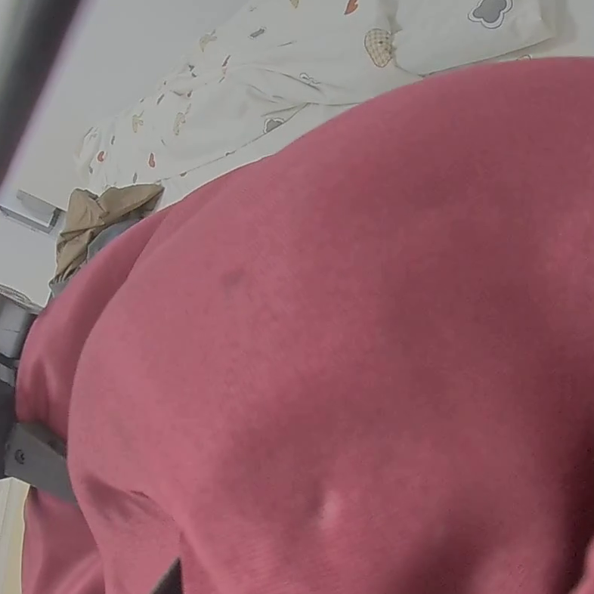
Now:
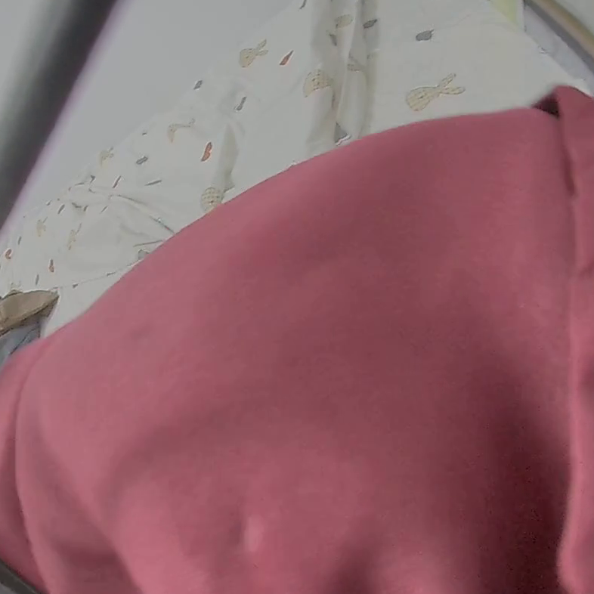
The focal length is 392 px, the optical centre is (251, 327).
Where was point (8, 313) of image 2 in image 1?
[110, 207]
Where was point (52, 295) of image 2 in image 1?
[156, 188]
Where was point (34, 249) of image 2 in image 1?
[130, 146]
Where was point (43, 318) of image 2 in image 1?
[147, 210]
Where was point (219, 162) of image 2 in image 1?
[376, 8]
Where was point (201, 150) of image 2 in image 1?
[341, 5]
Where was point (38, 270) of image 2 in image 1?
[135, 167]
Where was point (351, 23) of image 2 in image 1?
out of view
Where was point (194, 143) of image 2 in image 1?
[329, 2]
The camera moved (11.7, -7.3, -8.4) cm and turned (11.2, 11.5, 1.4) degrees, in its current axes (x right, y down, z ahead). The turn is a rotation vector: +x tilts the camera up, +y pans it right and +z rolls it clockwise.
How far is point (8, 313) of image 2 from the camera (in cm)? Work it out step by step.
In image 1: (110, 207)
Lens distortion: too large to triangulate
Depth by eye ≈ 97.0 cm
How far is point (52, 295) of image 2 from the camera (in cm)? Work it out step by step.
In image 1: (156, 188)
Lens distortion: too large to triangulate
Depth by eye ≈ 103.6 cm
